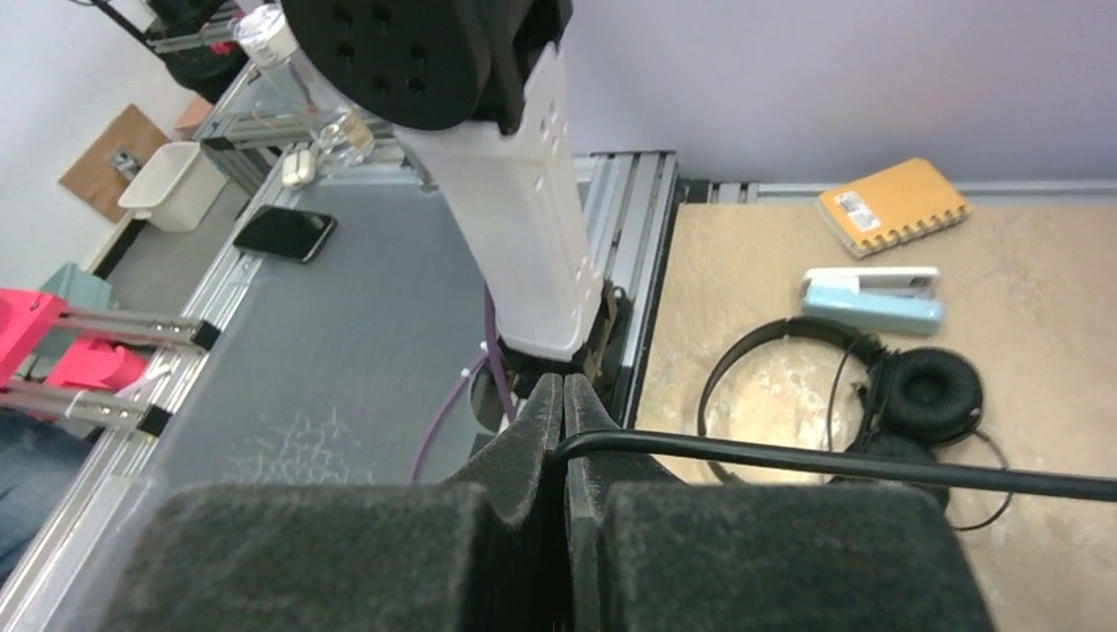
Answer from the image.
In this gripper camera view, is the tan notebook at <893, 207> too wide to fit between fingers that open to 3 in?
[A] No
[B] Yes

B

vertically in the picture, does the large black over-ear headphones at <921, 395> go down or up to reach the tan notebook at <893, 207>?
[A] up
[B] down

A

